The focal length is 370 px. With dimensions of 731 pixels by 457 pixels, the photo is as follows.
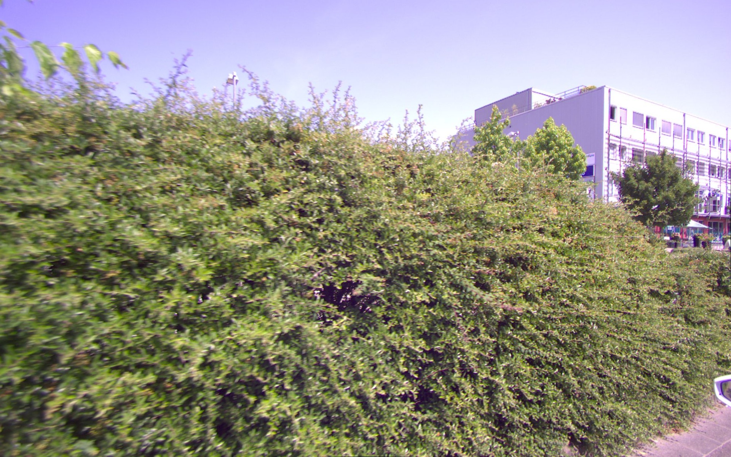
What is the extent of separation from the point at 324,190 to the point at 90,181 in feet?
3.18

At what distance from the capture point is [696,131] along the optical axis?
4316 cm

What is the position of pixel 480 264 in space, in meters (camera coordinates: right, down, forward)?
(0.60, 0.17, 2.01)

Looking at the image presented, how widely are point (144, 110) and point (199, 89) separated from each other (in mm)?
380

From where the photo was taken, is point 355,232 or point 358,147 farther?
point 358,147

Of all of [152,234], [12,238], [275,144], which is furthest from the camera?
[275,144]

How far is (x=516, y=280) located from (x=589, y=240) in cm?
88

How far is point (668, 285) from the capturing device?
10.1ft

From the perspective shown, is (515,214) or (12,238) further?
(515,214)

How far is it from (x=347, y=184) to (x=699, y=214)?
187ft

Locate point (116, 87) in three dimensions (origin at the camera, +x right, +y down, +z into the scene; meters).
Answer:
(-1.21, -0.66, 1.80)

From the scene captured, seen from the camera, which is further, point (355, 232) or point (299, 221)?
point (355, 232)

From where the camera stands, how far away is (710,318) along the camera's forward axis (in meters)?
3.25

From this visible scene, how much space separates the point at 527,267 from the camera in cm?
215

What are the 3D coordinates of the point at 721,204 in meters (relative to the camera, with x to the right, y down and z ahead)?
(35.46, -2.56, 37.62)

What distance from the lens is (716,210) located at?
142 ft

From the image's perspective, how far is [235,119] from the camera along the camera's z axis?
2.05 meters

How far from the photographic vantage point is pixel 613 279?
8.61 feet

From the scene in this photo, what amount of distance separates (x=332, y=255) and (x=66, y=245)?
1.02 metres

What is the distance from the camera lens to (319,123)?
2.10m

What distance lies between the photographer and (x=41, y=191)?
149cm

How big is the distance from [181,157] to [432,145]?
31.7 m

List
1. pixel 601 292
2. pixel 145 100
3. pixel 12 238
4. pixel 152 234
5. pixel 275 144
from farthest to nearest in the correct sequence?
pixel 275 144
pixel 601 292
pixel 145 100
pixel 12 238
pixel 152 234
